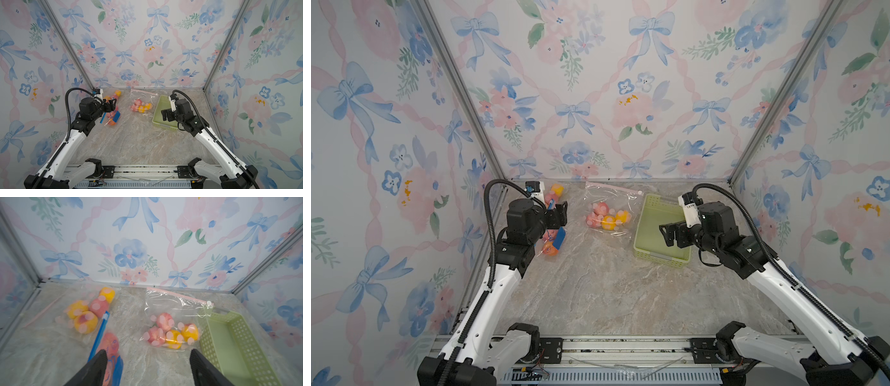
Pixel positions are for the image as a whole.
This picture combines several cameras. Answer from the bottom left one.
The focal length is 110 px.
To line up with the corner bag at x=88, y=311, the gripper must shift left.
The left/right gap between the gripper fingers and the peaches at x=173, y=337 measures 8.1cm to the right.
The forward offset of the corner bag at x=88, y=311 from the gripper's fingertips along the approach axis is 22.5cm.
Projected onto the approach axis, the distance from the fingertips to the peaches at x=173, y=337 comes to 18.9cm.
